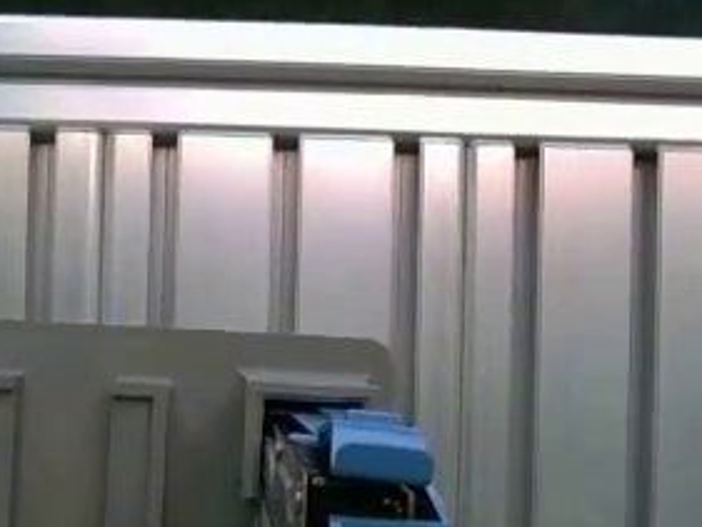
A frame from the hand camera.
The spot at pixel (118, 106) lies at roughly 32 cm from the camera.
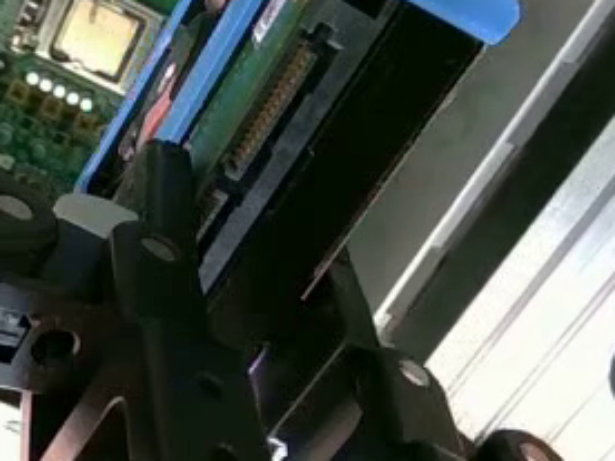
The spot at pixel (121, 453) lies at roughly 8 cm from the camera.
